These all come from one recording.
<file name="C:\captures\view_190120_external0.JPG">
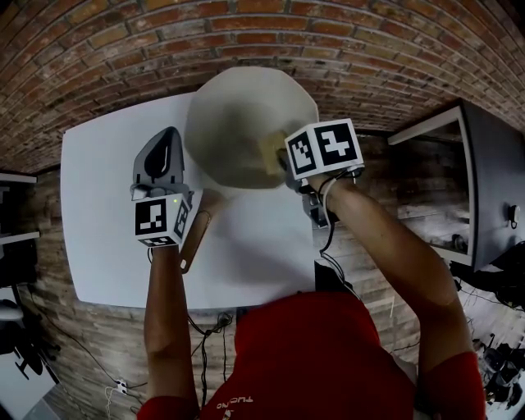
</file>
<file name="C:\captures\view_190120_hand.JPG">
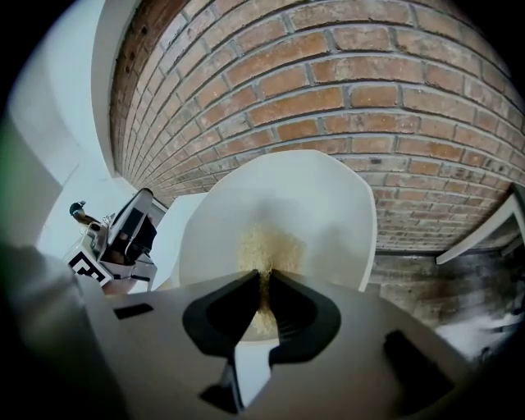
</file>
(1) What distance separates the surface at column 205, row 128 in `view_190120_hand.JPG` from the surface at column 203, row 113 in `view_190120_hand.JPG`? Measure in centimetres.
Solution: The distance is about 5.3 cm.
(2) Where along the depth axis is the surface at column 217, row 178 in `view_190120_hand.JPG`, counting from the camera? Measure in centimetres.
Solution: I'd say 58.3 cm.
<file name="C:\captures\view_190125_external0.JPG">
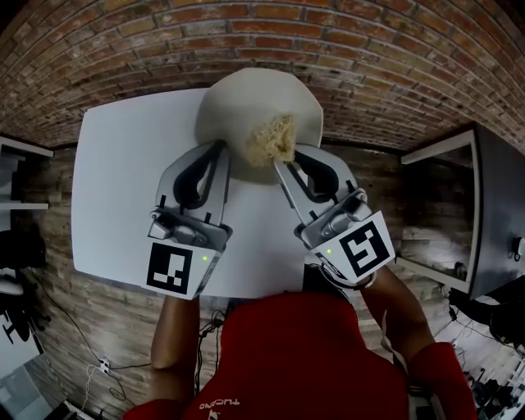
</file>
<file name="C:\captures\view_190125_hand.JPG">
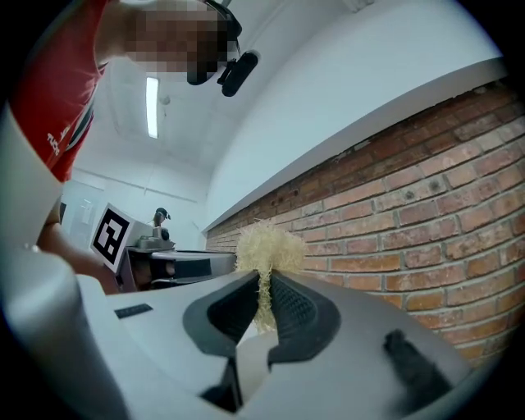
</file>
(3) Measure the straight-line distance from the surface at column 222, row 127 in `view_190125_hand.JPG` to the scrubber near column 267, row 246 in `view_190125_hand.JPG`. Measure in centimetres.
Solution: 263.5 cm or so.
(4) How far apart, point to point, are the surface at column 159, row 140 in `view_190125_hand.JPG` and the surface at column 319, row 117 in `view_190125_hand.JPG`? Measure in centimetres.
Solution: About 343.7 cm apart.
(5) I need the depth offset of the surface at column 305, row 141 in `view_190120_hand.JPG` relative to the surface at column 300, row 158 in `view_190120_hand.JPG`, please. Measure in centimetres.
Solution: That's about 9.0 cm.
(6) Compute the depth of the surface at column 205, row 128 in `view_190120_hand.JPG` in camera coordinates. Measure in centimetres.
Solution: The camera is 35.5 cm from the surface at column 205, row 128 in `view_190120_hand.JPG`.
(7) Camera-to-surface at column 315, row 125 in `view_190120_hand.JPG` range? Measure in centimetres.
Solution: I'd say 25.9 cm.
